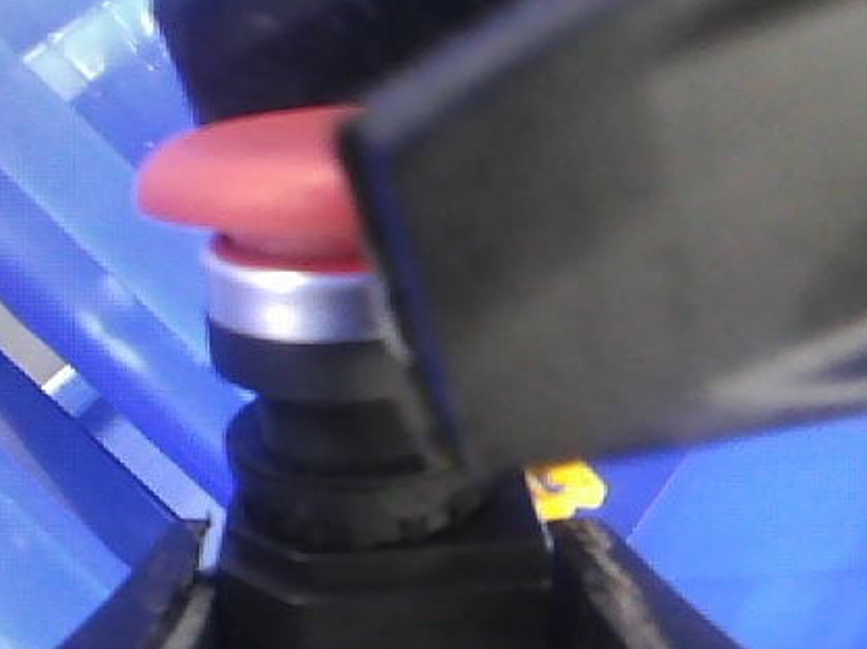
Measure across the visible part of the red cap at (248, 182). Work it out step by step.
True size ~ 1.4 cm
Opposite edges: (245, 117), (254, 264)
Size in pixels = sqrt((254 - 245)**2 + (264 - 117)**2) = 147 px
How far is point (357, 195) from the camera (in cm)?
7.0
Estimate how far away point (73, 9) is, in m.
0.34
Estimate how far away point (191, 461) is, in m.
0.18
